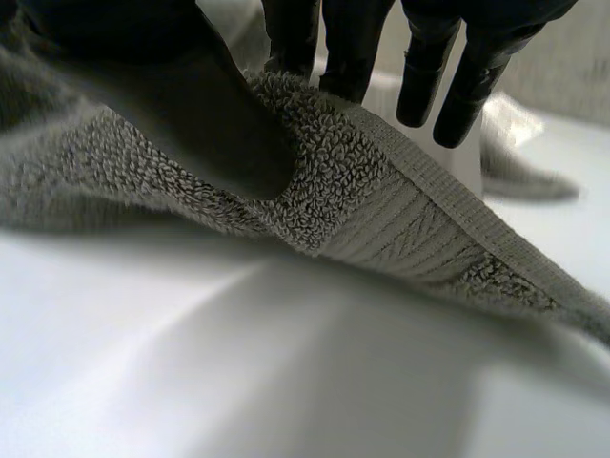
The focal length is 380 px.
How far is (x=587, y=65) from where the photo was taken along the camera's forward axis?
1.667 feet

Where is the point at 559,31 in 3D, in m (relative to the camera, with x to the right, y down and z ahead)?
(0.355, -0.268, 0.514)

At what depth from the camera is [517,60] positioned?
553 millimetres

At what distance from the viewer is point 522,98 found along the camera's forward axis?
56.6 cm

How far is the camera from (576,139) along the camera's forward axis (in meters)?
0.457

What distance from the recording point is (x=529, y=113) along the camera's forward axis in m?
0.544

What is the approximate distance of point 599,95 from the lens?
511 millimetres

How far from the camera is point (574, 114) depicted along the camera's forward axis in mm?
535

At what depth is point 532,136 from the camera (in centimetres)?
44.3

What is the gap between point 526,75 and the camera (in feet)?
1.815
